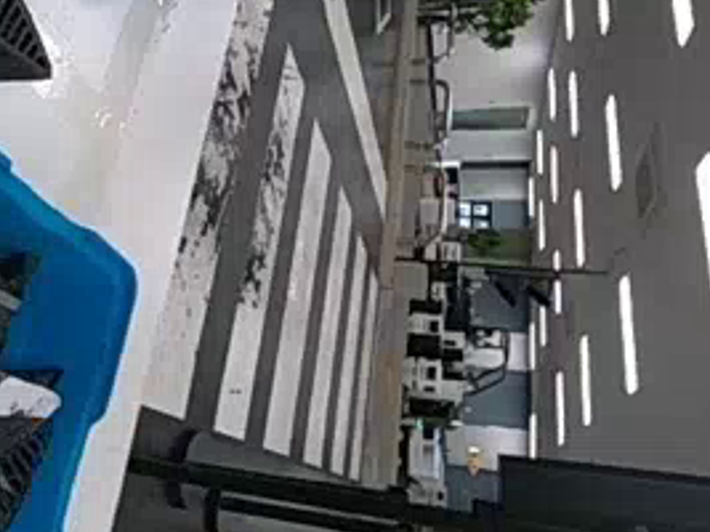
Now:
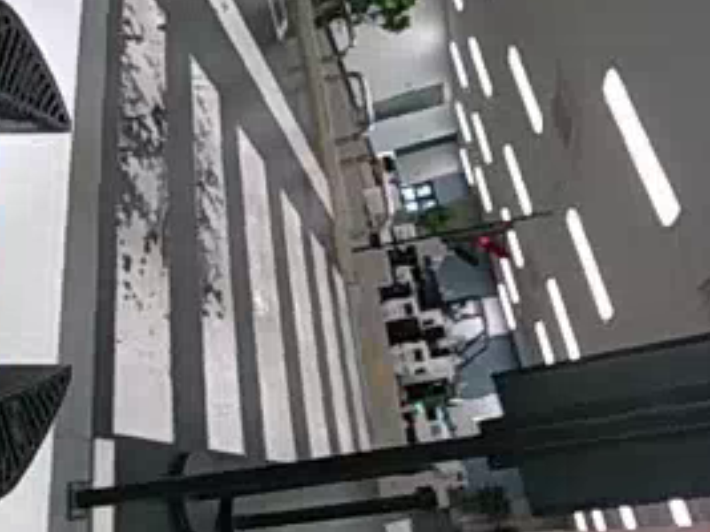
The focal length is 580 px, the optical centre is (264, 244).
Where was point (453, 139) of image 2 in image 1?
[525, 166]
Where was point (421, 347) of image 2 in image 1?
[436, 365]
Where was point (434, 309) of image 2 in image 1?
[459, 331]
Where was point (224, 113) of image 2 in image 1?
[305, 104]
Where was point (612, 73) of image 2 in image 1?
[709, 157]
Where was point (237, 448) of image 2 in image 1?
[239, 433]
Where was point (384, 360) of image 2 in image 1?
[396, 369]
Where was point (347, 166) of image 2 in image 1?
[410, 171]
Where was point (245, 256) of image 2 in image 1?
[292, 250]
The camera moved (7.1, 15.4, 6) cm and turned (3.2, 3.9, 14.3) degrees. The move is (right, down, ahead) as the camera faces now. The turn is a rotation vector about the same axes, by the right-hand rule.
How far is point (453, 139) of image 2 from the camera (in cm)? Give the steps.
In image 1: (525, 166)
Lens distortion: small
Corrected for the turn = (525, 166) rotated by (-3.2, -3.9, -14.3) degrees = (455, 145)
Parallax in y = 145 − 139 = 6 px, too small to triangulate
Estimated depth ≈ 1108.9 cm
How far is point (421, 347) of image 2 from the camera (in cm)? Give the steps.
In image 1: (436, 365)
Lens distortion: small
Corrected for the turn = (436, 365) rotated by (-3.2, -3.9, -14.3) degrees = (424, 355)
Parallax in y = 355 − 347 = 8 px, too small to triangulate
Estimated depth ≈ 919.5 cm
